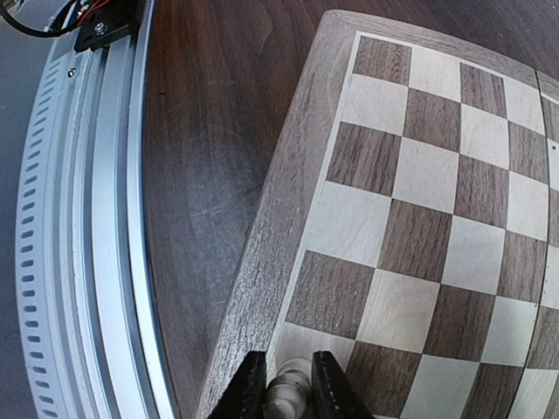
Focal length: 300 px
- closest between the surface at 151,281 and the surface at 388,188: surface at 388,188
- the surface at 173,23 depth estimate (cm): 20
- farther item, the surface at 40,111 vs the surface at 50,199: surface at 40,111
